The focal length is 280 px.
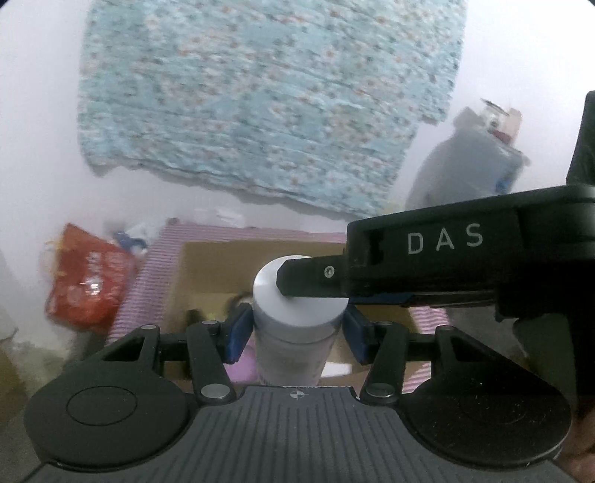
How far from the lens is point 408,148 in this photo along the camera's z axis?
3.117 feet

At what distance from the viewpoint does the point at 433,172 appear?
3.394 ft

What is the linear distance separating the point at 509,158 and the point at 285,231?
815 millimetres

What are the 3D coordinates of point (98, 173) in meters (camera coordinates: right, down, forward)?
(-0.816, -0.294, 0.898)

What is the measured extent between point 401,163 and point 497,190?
1.273 ft

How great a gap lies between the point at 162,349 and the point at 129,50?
1.01 metres

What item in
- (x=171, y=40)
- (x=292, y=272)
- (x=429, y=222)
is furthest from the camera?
(x=171, y=40)

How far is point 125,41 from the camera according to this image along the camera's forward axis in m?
0.60

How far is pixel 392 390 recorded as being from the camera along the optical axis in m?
0.06

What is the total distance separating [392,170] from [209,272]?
0.83m

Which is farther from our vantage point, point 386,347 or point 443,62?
point 443,62

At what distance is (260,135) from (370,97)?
39.9cm

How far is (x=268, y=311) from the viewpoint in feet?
0.40

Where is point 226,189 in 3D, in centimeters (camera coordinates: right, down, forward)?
(-27.6, -21.5, 103.4)

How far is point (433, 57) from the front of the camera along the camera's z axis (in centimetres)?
73.1

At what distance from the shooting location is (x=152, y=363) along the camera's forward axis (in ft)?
0.23

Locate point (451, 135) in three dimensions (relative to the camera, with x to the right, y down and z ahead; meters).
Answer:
(0.610, -0.440, 0.932)

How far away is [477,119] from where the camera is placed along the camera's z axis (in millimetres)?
860

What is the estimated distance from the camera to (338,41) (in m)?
0.70

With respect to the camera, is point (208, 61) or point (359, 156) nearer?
point (208, 61)

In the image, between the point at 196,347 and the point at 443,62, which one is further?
the point at 443,62

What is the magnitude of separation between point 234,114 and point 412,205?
81.0 centimetres

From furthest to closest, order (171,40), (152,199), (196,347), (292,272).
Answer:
(152,199)
(171,40)
(292,272)
(196,347)
